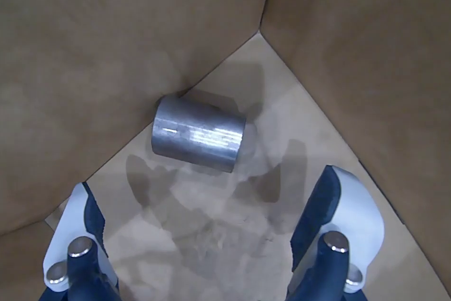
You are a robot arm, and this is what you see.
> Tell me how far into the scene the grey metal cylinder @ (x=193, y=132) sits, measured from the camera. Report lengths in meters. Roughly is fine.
It's roughly 0.13 meters from the lens.
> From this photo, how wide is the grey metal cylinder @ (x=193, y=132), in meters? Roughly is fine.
Around 0.04 meters, I'd say.
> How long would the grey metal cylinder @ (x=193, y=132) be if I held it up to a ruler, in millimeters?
My estimate is 51 millimeters.
